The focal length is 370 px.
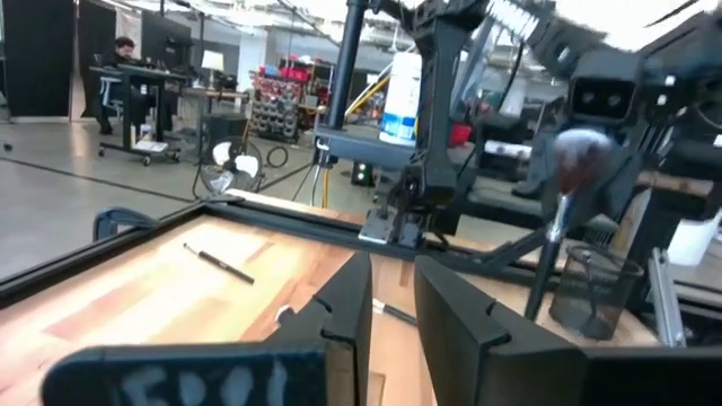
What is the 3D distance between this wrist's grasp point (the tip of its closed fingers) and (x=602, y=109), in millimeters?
275

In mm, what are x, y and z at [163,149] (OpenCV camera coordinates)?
(-2106, -595, 3800)

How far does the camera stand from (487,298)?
3.03 inches

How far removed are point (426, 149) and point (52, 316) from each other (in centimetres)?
48.5

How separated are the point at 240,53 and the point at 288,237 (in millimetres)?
4688

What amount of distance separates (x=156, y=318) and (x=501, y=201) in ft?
2.549

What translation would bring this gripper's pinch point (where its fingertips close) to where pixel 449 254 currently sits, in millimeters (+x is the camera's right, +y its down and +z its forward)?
(134, 62, 507)

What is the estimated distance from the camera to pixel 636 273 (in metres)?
0.448

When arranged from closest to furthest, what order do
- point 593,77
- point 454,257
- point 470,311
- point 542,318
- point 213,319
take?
point 470,311 < point 593,77 < point 213,319 < point 542,318 < point 454,257

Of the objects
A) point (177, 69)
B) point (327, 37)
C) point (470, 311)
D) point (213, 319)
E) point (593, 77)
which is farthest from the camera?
point (327, 37)

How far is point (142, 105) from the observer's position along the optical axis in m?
3.884

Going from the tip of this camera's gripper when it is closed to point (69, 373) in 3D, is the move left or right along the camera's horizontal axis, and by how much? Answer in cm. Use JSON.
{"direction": "left", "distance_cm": 3.9}

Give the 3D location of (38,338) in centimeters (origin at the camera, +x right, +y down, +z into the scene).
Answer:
(-28.1, 11.5, 31.3)

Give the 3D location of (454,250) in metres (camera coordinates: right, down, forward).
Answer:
(0.156, 0.078, 0.635)

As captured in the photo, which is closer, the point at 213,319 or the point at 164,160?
the point at 213,319

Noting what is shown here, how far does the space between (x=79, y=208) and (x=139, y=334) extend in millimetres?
2804

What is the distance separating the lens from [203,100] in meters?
4.344

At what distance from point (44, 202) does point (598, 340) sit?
3.243 m

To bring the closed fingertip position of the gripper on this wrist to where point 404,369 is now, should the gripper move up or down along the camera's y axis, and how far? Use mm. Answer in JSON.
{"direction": "down", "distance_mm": 141}

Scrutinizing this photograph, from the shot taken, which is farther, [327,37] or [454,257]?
[327,37]

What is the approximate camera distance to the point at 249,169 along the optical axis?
122.83 inches

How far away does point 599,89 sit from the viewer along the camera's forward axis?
0.283 metres

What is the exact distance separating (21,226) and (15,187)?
0.816 metres

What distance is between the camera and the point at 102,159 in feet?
12.050

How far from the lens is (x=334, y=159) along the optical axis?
3.415 feet

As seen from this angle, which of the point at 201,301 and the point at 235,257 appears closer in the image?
the point at 201,301

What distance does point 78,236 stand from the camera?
2.127 m
